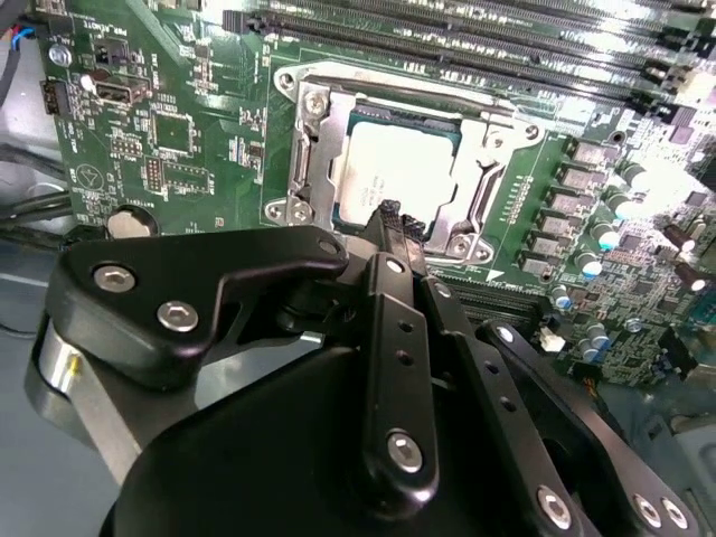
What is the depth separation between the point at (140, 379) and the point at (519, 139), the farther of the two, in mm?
My estimate is 99 mm.

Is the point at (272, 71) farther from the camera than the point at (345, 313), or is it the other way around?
It's the point at (272, 71).

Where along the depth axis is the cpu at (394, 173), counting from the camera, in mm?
Maybe 174 mm.

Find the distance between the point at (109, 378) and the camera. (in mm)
It's about 68 mm away.

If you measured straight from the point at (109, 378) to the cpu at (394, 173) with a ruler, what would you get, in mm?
Approximately 130 mm.

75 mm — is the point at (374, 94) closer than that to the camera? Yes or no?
No.

